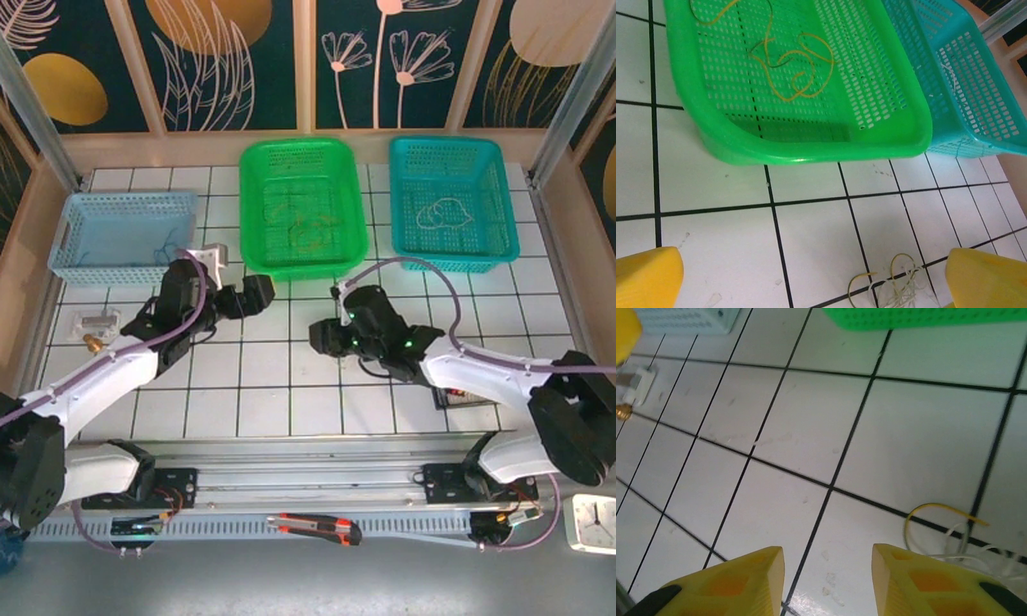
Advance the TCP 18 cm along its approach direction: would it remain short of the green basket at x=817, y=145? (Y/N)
N

